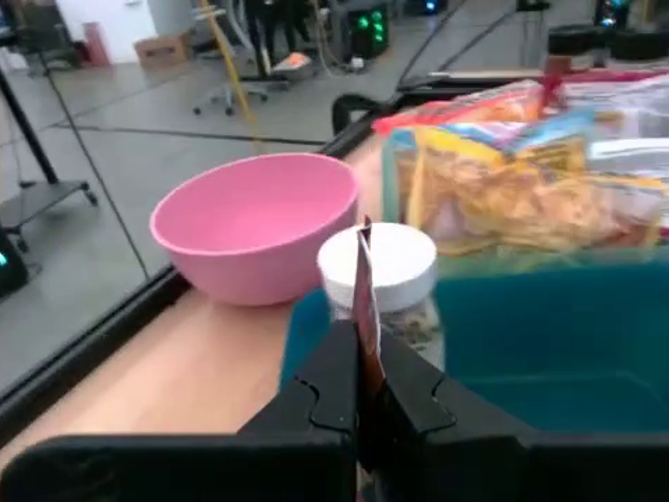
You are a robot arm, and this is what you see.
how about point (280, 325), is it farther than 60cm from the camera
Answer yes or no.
No

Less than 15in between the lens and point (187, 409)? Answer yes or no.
Yes

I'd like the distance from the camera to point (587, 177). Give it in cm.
23.7cm

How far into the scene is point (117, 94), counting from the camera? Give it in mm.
5139mm

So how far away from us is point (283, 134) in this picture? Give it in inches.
128.8in

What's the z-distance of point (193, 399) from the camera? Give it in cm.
26.5cm

